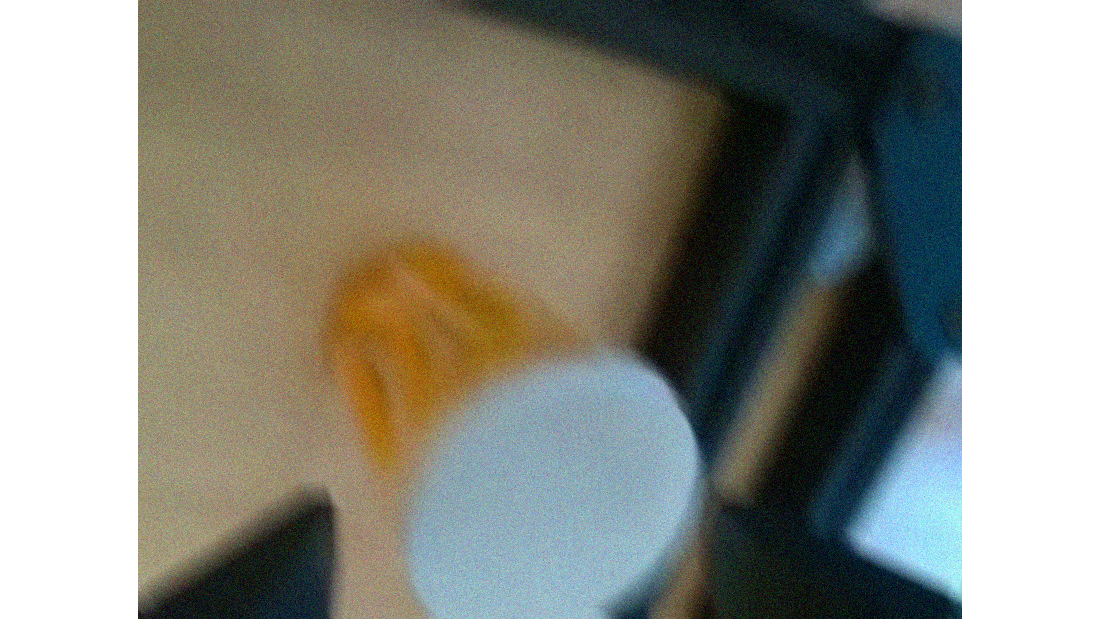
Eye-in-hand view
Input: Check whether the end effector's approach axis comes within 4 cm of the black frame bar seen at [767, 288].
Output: No
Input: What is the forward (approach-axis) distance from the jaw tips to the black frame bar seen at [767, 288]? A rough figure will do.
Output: 7 cm
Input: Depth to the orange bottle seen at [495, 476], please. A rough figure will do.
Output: 10 cm
